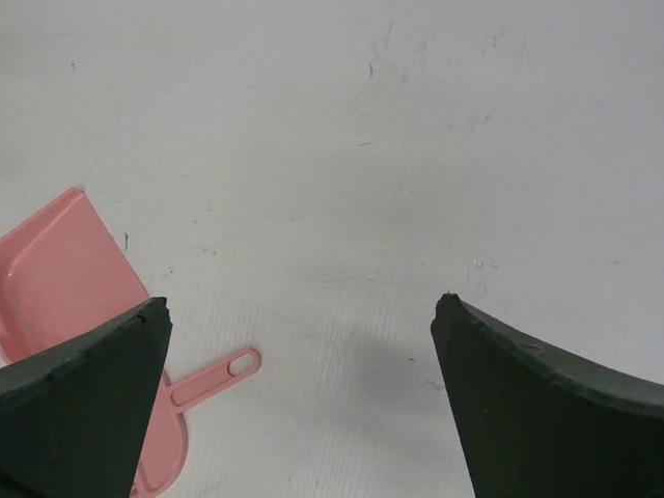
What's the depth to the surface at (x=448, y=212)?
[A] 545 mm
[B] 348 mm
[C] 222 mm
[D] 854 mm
B
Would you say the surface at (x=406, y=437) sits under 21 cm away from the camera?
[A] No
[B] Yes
A
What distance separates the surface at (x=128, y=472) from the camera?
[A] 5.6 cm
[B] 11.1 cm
B
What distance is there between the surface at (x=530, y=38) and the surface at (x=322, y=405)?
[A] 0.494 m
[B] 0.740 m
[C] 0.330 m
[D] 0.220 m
C
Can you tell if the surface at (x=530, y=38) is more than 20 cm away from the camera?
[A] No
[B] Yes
B
